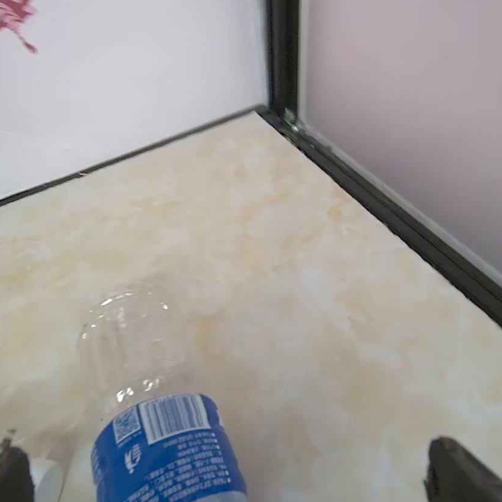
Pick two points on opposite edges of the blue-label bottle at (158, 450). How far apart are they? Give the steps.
Physical span ≈ 6.2 cm
Edges: (91, 458), (230, 442)
Span in pixels = sqrt((230 - 91)^2 + (458 - 442)^2) = 140 px
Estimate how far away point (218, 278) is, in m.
0.313
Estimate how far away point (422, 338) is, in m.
0.261
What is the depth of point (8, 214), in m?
0.398
